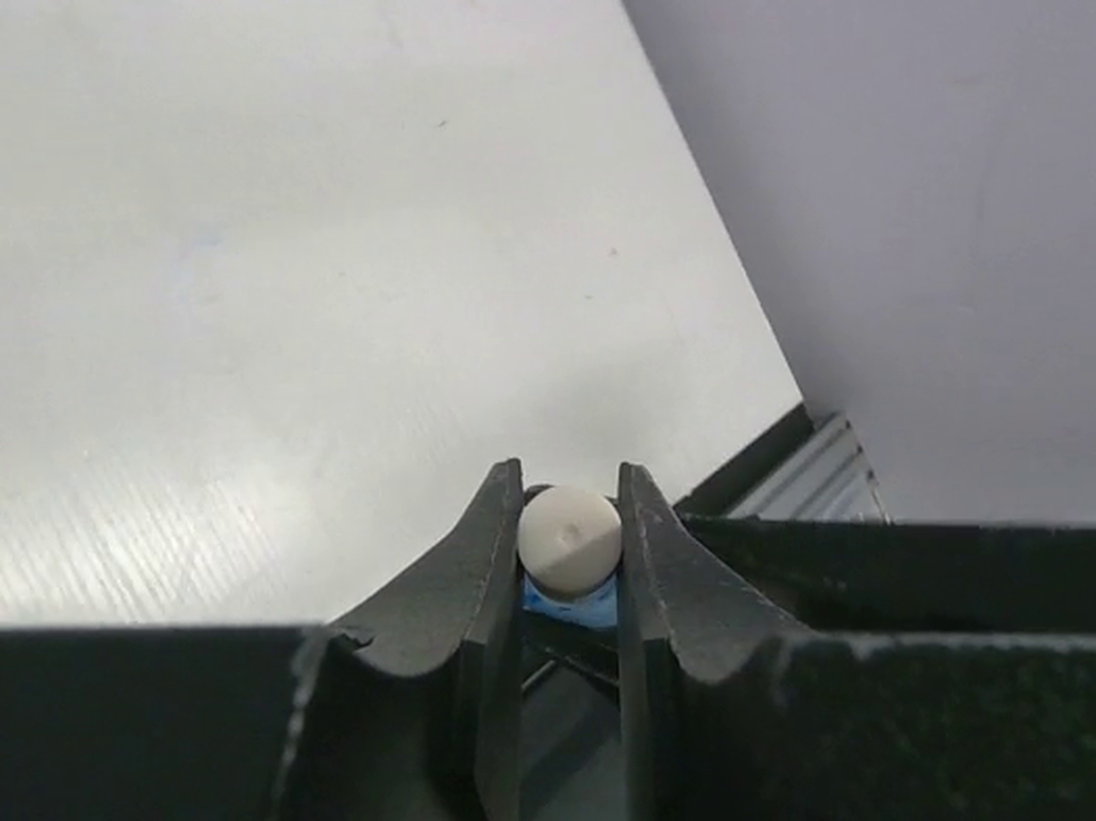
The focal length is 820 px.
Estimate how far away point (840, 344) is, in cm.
82.3
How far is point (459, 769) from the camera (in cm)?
5.5
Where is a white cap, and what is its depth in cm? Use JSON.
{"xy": [567, 526], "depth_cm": 11.7}
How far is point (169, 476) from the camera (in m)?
0.426
